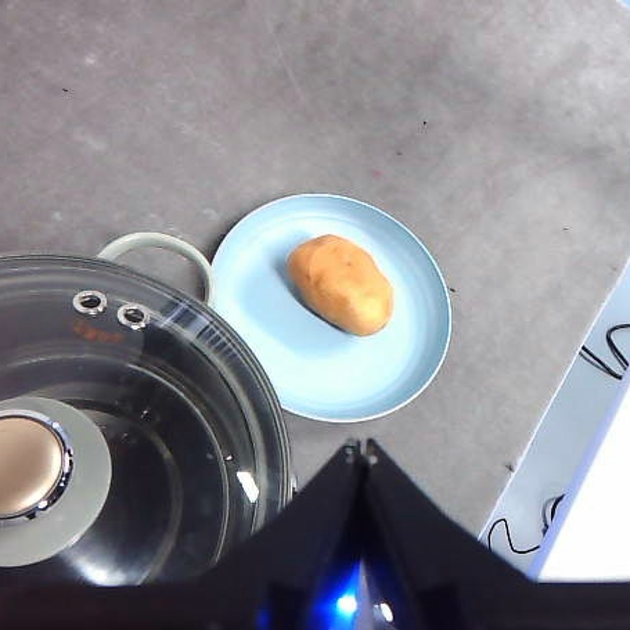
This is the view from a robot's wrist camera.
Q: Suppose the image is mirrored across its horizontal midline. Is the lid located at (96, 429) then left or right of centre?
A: left
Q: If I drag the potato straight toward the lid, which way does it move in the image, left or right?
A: left
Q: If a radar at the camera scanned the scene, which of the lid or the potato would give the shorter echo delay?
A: the lid
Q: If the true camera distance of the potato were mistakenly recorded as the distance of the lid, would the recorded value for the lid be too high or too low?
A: too high
